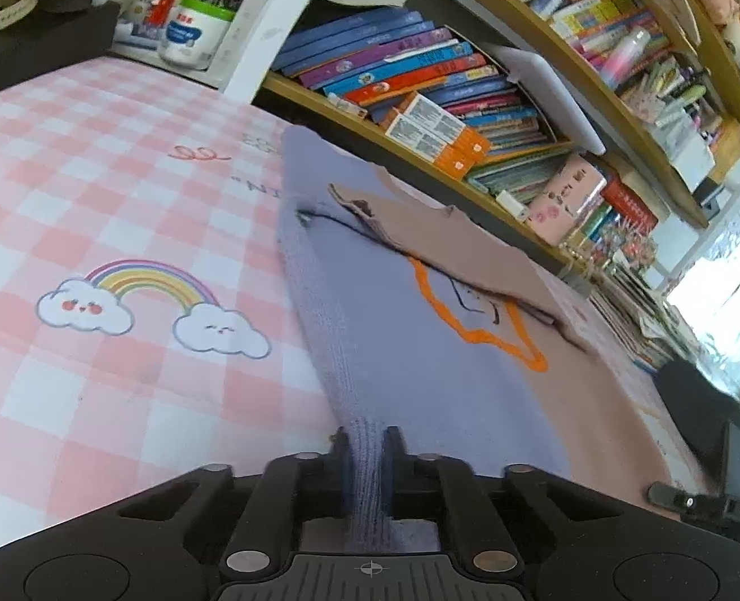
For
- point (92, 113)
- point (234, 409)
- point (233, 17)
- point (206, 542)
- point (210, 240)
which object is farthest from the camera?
point (233, 17)

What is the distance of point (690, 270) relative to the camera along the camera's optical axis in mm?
783

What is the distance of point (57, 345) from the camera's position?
0.12 m

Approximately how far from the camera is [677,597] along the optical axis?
0.04 meters

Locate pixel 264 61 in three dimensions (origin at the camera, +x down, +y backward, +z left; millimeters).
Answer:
(-302, -456, 131)

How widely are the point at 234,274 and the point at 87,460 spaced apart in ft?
0.42

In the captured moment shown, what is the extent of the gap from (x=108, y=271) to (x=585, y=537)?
7.68 inches

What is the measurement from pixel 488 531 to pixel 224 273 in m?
0.18

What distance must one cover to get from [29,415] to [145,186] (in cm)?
17.2

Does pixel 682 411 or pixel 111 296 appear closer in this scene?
pixel 111 296

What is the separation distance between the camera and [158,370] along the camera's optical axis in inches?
5.62

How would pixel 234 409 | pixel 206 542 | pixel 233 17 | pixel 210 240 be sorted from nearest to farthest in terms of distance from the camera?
pixel 206 542, pixel 234 409, pixel 210 240, pixel 233 17

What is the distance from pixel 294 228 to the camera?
0.27 meters

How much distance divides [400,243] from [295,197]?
0.284 ft

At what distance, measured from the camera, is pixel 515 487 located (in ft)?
0.26

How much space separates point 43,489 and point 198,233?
16.5cm

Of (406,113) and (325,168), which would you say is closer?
(325,168)

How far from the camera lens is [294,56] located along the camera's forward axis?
531mm

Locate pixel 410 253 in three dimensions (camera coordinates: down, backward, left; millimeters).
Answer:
(-37, -325, -31)

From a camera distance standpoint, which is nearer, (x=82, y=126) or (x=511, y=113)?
(x=82, y=126)

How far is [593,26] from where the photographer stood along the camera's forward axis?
531 mm

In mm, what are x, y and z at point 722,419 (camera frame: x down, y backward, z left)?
(174, -478, -565)

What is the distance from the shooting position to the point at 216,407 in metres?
0.15
